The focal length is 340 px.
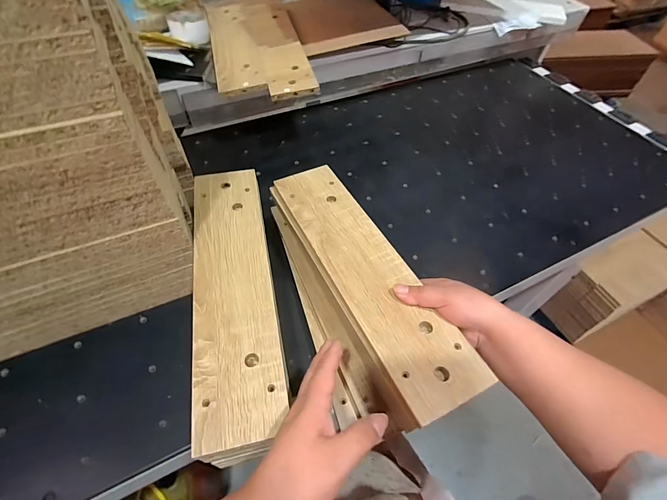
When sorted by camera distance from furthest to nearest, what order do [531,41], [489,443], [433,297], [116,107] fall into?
[489,443] > [531,41] > [433,297] > [116,107]

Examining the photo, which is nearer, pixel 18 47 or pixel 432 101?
pixel 18 47

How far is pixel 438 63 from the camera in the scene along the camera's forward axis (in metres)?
0.862

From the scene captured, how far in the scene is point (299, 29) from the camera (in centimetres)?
75.0

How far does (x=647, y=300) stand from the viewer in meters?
1.320

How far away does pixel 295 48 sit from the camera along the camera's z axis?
0.679m

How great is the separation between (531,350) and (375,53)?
0.699 m

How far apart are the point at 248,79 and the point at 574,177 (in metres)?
0.681

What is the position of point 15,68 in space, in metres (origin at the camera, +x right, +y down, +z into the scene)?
(-0.233, -0.134, 0.248)

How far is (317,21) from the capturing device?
0.768m

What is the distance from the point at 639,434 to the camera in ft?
0.905

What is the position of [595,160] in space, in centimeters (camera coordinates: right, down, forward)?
(56.2, -19.2, 72.5)

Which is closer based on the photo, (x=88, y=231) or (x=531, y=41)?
(x=88, y=231)

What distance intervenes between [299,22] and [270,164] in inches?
13.99

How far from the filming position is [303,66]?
2.126ft

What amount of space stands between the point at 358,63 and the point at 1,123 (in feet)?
2.211

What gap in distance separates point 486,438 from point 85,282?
1.285 metres

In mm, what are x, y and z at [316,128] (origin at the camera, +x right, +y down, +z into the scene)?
(-39, -274, 763)

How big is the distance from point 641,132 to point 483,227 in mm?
566

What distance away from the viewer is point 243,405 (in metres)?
0.325

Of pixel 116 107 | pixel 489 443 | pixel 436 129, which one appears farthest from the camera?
pixel 489 443

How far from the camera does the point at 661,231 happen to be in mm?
1342

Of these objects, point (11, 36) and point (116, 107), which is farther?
point (116, 107)
